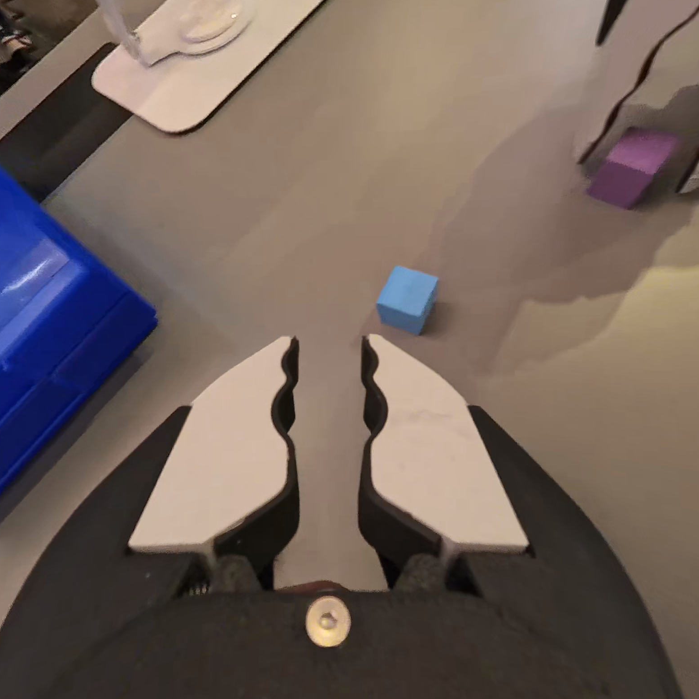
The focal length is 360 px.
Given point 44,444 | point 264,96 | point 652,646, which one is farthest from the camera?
point 264,96

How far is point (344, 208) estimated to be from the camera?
0.846 ft

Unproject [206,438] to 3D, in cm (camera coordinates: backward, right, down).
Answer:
(-8.0, -3.3, 2.1)

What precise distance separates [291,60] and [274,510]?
1.242 feet

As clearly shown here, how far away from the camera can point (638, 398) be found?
0.186 metres

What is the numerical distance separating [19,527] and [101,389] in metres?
0.097

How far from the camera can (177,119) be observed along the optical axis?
0.316 meters

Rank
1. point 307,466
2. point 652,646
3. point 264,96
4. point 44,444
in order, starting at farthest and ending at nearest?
point 264,96 > point 44,444 > point 307,466 > point 652,646

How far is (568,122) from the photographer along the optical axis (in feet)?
0.826

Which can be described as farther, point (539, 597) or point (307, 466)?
point (307, 466)

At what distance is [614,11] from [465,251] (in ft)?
0.379

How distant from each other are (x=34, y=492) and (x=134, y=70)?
15.04 inches

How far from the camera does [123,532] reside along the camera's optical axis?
0.196ft

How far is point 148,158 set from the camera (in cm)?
31.1

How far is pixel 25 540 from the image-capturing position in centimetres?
20.7

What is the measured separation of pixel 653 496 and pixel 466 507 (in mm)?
160

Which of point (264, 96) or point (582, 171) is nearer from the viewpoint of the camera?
point (582, 171)

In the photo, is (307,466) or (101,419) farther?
(101,419)

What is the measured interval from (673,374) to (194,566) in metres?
0.228

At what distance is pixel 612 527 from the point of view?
0.167 meters

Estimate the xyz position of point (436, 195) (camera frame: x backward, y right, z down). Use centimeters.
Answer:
(-24.9, 5.6, -10.1)

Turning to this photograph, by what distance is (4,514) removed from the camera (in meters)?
0.216

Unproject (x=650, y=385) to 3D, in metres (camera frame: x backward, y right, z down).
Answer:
(-0.187, 0.149, 0.019)
